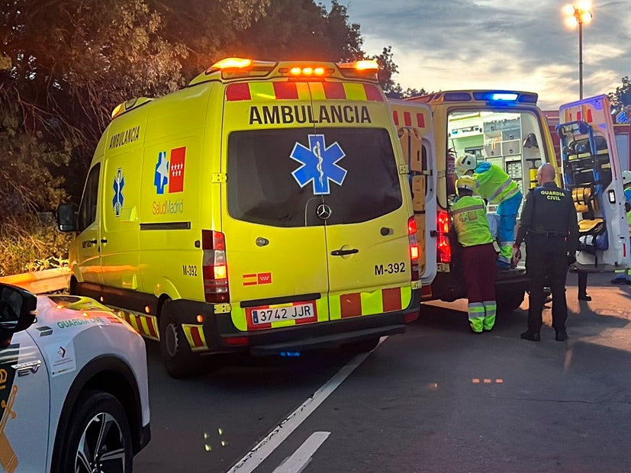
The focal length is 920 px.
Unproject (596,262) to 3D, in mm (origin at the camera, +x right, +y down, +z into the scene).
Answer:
(3601, 335, 11871)

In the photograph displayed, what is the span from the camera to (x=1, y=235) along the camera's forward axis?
16.7m

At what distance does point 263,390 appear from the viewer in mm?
7277

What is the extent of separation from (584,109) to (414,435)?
7648 mm

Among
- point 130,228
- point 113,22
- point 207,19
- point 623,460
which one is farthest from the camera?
point 207,19

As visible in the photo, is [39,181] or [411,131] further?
[39,181]

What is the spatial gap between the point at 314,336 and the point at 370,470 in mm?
2085

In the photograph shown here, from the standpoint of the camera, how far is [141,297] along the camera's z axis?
8182mm

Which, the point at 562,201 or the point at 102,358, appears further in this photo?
the point at 562,201

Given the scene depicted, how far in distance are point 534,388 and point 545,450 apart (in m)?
1.68

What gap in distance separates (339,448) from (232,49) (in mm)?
16912

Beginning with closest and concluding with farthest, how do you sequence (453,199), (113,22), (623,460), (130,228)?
1. (623,460)
2. (130,228)
3. (453,199)
4. (113,22)

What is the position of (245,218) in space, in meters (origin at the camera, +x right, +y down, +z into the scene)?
(-0.54, -0.14, 6.98)

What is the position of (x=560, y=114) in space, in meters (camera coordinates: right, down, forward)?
(3.49, -1.75, 13.11)

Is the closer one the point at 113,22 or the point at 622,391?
the point at 622,391

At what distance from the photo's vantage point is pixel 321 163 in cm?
730

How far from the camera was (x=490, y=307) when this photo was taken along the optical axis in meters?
9.75

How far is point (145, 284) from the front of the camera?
8078mm

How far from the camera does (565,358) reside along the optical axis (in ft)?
27.4

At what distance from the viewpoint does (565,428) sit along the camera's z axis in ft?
19.6

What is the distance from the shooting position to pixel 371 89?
302 inches

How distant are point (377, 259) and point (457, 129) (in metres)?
7.52

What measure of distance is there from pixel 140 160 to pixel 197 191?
148cm
